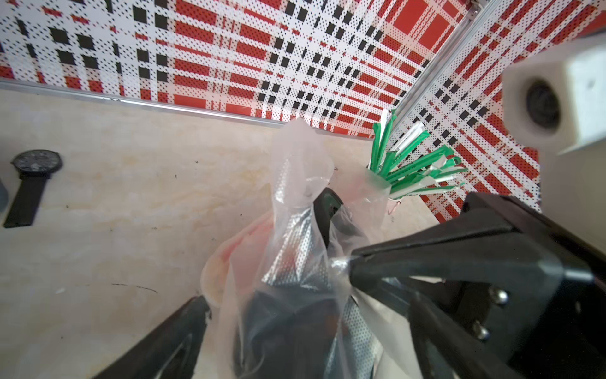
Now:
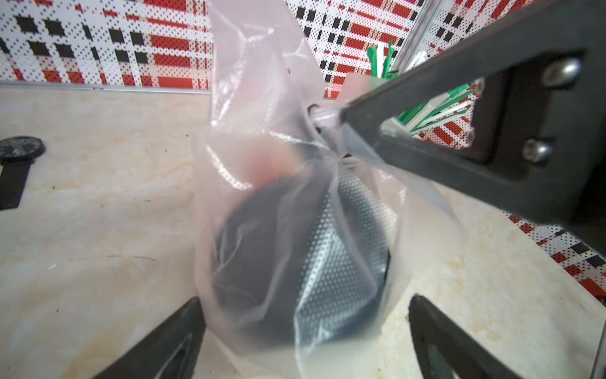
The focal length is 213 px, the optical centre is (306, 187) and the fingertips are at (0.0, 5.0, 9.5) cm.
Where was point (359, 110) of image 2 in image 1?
[365, 266]
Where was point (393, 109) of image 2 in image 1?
[390, 273]
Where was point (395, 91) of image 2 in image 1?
[392, 264]
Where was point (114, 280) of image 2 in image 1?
[116, 310]
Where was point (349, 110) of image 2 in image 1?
[358, 263]
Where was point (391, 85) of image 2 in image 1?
[388, 252]
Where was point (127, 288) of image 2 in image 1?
[128, 319]
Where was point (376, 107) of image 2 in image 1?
[378, 269]
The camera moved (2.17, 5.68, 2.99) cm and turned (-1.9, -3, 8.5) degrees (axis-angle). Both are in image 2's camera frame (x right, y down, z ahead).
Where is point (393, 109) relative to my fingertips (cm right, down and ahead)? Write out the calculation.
Same point in image 1: (390, 273)
Lens distortion: small, but non-square pixels can throw off triangulation
Estimated depth ~ 8.0 cm
Right of the camera ~ 3.3 cm
Down from the camera ~ -2.7 cm
Offset = (right, down, depth) - fingertips = (3.3, -2.7, 8.0) - (0.0, 5.0, 9.5) = (3.3, -7.7, -1.5) cm
Between the fingers? no
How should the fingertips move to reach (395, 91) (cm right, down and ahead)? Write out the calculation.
Same point in image 1: (392, 264)
Lens distortion: small, but non-square pixels can throw off triangulation
Estimated depth ~ 7.7 cm
Right of the camera ~ 3.2 cm
Down from the camera ~ -3.2 cm
Offset = (right, down, depth) - fingertips = (3.2, -3.2, 7.7) - (0.0, 5.0, 9.5) = (3.2, -8.2, -1.8) cm
Between the fingers? no
